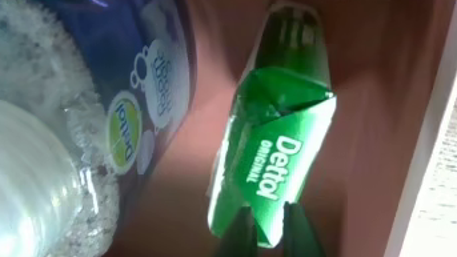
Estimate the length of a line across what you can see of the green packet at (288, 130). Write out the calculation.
True size ≈ 2.5 cm
Opposite edges: (231, 111), (321, 141)
Size in the image = √((321 - 231)² + (141 - 111)²) = 95 px
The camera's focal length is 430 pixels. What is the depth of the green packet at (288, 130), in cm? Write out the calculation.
Depth = focal length × true size / size in the image = 430 × 2.5 / 95 = 11.3 cm
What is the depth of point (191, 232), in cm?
24.3
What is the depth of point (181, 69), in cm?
17.3
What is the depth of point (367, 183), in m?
0.176
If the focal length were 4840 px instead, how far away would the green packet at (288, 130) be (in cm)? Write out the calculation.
Depth = focal length × true size / size in the image = 4840 × 2.5 / 95 = 127.4 cm
